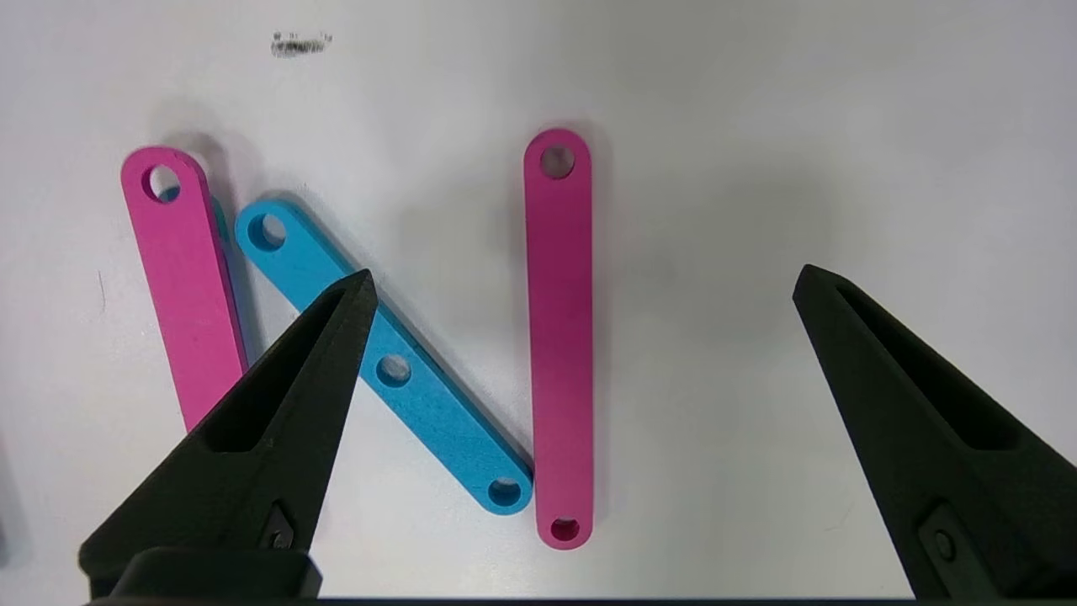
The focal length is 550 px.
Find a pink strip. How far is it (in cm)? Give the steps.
Position in the image: (173, 224)
Endpoints: (152, 293), (227, 273)
Apparent span = sqrt((227 - 152)**2 + (293 - 273)**2) = 78 px
Physical span ~ 2.1 cm
Distance = focal length * physical span / apparent span = 550 * 2.1 / 78 = 14.8 cm
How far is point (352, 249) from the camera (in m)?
0.154
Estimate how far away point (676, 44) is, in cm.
14.1
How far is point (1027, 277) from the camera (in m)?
0.160
